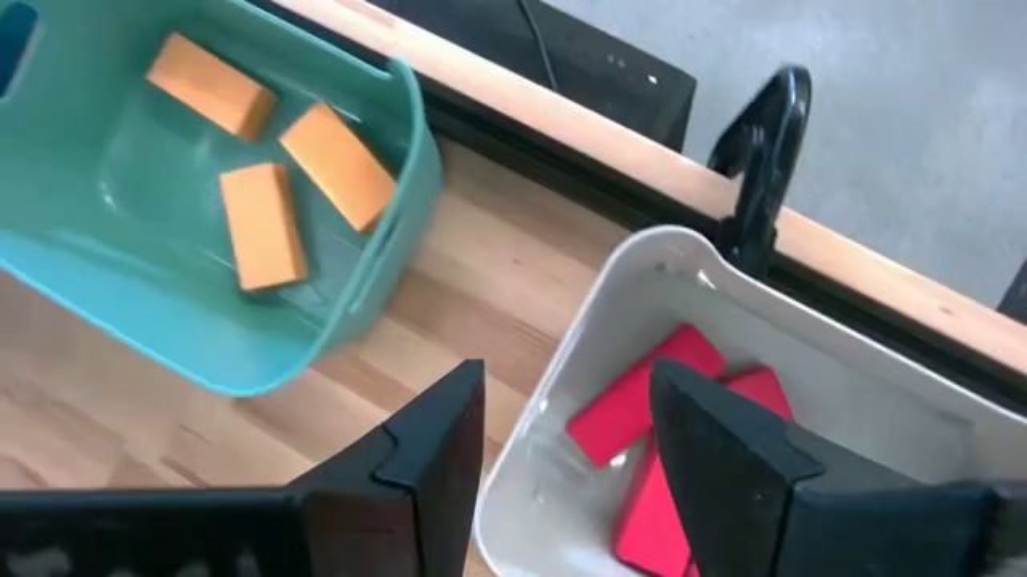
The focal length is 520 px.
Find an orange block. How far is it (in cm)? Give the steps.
Position in the image: (347, 173)
Edges: (317, 186), (363, 146)
Apparent size = √((363 − 317)² + (186 − 146)²) = 61 px
Real size ≈ 2.9 cm
Depth = focal length × real size ÷ apparent size = 520 × 2.9 ÷ 61 = 24.7 cm
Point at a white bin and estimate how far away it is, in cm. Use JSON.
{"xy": [868, 399], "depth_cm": 24.1}
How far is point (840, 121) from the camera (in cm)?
104.3
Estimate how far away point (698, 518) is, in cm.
8.2
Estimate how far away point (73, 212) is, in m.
0.268
